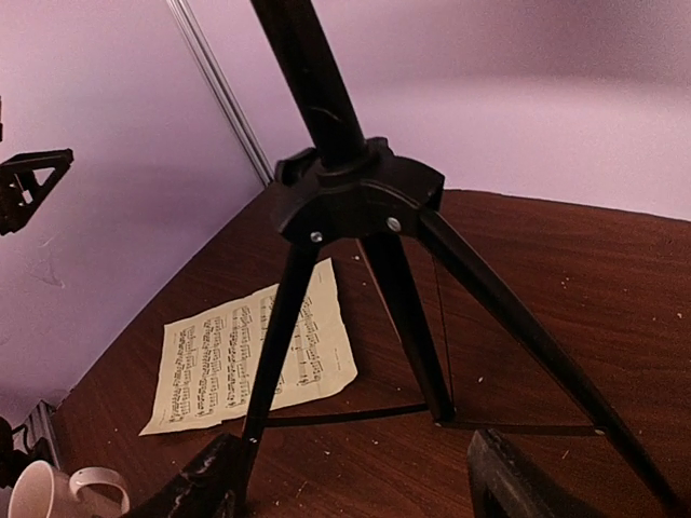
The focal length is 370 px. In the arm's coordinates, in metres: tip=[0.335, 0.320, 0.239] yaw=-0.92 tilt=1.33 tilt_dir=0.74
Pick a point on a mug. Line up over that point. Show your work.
Mug: pixel (78, 502)
Where the gripper would land: below the image
Offset right in the image ≈ -0.297 m
Offset up in the image ≈ -0.006 m (measured parallel to the ground, though from here the point appears above the landing spot)
Image right, in the arm's axes = (cos(yaw), sin(yaw)) = (cos(-0.92), sin(-0.92)) = (0.606, -0.796)
Image up, in the arm's axes = (-sin(yaw), cos(yaw)) = (0.796, 0.606)
Move = offset right × image right + offset up × image up = -0.297 × (0.606, -0.796) + (-0.006) × (0.796, 0.606) = (-0.185, 0.233) m
Goal = tip + move = (0.335, 0.320) + (-0.185, 0.233) = (0.150, 0.553) m
Length of the move = √((-0.185)² + 0.233²) = 0.298 m
Lined up before the move (within 0.02 m)? 0.298 ≥ 0.02, so no
